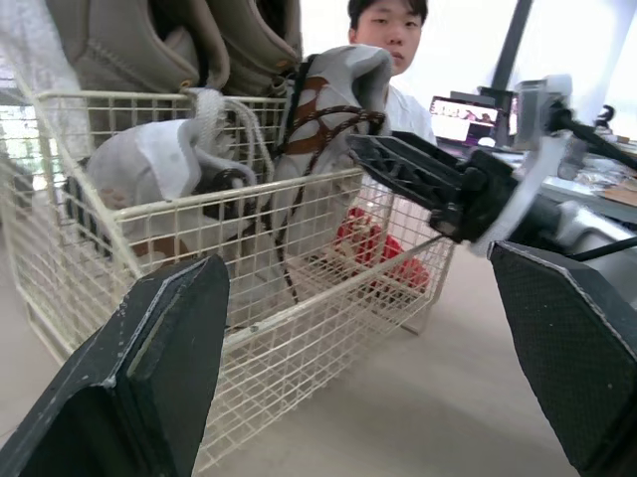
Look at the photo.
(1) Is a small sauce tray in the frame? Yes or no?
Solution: No
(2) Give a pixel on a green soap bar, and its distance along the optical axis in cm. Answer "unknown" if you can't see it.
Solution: unknown
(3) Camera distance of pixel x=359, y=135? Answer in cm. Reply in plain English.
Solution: The depth is 25.3 centimeters.
